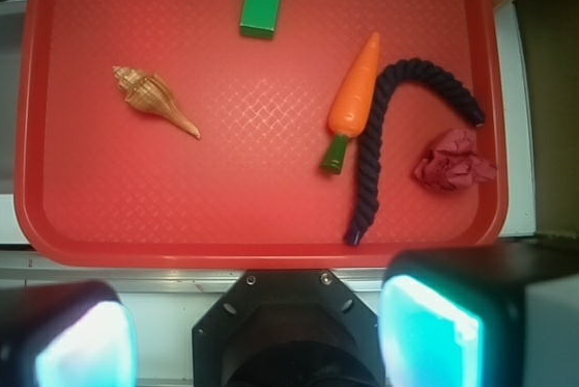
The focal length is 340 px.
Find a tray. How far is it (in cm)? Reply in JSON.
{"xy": [258, 240], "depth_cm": 28.5}
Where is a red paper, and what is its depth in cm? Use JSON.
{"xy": [453, 162], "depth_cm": 26.0}
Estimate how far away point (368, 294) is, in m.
0.283
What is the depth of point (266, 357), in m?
0.198
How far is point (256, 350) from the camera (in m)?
0.205
